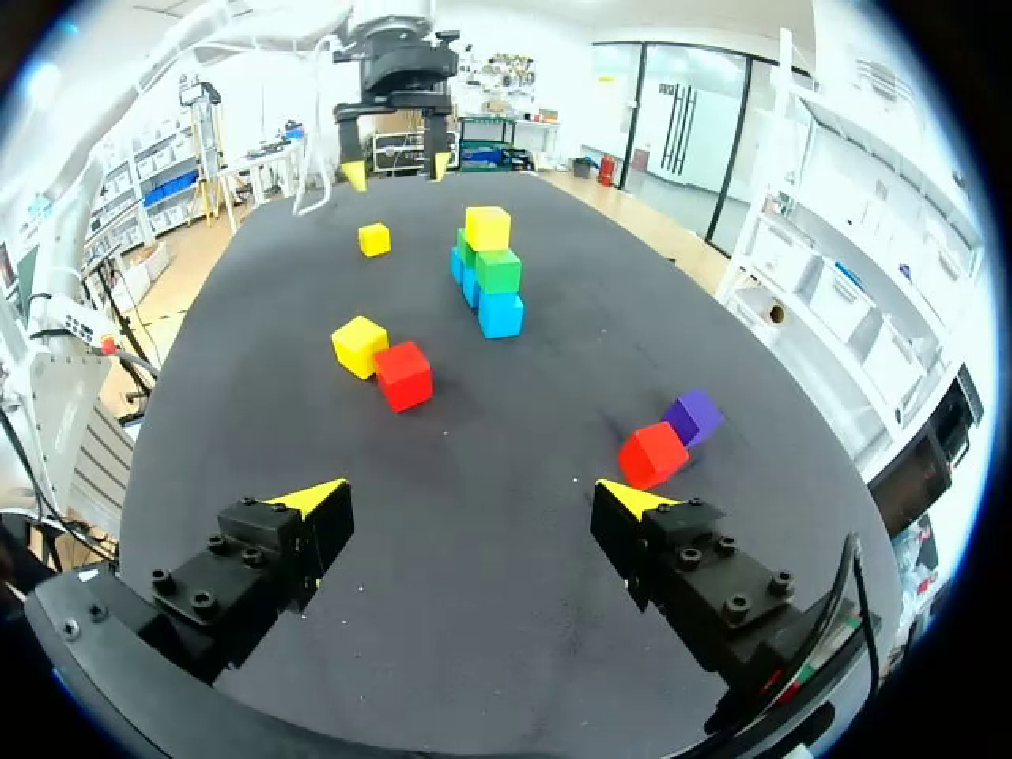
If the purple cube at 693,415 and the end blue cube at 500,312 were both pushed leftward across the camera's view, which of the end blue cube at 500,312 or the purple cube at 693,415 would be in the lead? the end blue cube
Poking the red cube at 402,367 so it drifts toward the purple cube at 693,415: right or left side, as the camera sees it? left
